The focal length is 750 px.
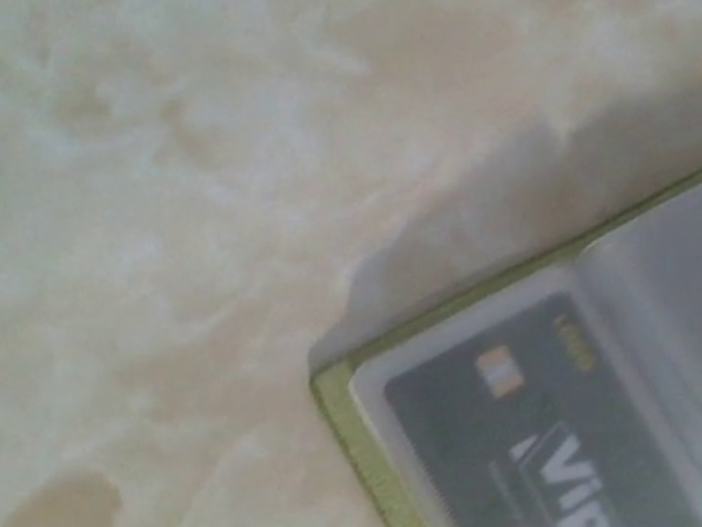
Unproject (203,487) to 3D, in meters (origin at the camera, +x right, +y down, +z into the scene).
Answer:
(-0.033, 0.051, 0.174)

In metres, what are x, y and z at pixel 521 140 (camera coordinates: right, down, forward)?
(0.049, -0.035, 0.215)

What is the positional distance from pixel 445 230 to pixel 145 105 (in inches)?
3.33

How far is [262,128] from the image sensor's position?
0.678 ft

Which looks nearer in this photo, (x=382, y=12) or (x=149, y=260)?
(x=149, y=260)

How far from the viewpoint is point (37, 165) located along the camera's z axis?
0.643 ft

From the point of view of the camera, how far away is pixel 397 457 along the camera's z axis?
0.17 m

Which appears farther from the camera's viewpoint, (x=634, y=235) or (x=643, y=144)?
(x=643, y=144)

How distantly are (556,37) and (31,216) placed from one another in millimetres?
156

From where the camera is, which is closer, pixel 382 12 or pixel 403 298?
pixel 403 298

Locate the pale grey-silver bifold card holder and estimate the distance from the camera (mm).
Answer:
(607, 474), 173 mm

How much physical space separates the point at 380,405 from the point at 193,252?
6.0 centimetres

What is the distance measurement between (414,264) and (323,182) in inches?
1.29

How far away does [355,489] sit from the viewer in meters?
0.18

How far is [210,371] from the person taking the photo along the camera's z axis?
0.600 ft

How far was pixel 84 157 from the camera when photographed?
198 mm

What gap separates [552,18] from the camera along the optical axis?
0.23 m

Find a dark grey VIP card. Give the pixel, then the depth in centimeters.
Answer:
(557,503), 17.0 centimeters

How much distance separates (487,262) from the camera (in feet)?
0.66
